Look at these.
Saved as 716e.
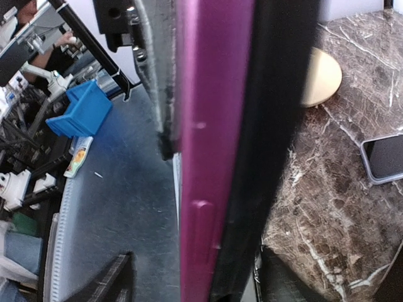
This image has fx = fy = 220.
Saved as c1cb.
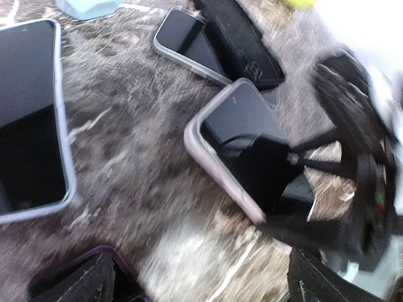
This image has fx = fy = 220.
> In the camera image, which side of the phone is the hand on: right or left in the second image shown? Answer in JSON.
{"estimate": "right"}
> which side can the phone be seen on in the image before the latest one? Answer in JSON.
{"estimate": "right"}
